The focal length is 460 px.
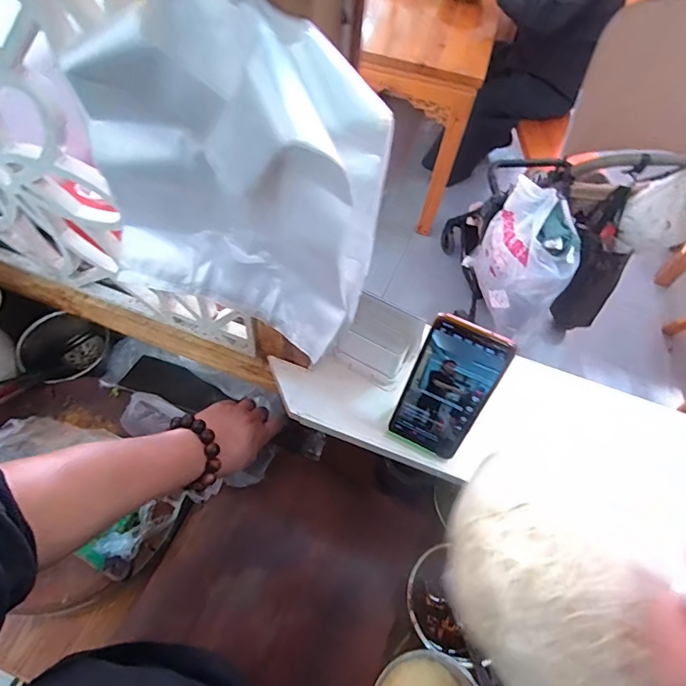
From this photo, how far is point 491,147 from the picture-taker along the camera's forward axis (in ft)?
6.951

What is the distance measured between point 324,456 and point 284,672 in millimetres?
277

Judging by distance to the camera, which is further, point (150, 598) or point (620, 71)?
point (620, 71)

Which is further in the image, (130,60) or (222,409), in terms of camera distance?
(222,409)

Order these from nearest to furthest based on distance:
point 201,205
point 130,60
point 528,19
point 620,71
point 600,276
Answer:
1. point 130,60
2. point 201,205
3. point 620,71
4. point 600,276
5. point 528,19

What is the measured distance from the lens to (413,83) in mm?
1528

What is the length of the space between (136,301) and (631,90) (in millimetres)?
1143

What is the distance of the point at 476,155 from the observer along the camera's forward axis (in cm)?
216.2

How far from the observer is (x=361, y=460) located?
715mm

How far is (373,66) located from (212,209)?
55.86 inches

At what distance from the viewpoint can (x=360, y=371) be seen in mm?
545

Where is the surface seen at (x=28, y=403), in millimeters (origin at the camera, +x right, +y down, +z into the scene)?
(-441, 85, 640)

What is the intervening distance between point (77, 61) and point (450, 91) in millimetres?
1534

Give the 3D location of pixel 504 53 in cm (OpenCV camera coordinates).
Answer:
(65.5, -117.2, 184.9)

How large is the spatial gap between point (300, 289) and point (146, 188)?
134 mm

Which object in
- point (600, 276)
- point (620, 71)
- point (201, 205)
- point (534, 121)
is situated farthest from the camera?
point (534, 121)

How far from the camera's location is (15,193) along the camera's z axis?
518 millimetres

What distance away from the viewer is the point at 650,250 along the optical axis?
6.445 ft

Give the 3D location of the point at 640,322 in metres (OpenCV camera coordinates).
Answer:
(1.218, -0.082, 1.872)

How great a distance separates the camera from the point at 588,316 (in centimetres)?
134.0

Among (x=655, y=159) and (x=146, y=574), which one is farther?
(x=655, y=159)

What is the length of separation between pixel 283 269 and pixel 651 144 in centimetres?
116.8

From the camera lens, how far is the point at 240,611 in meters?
0.574
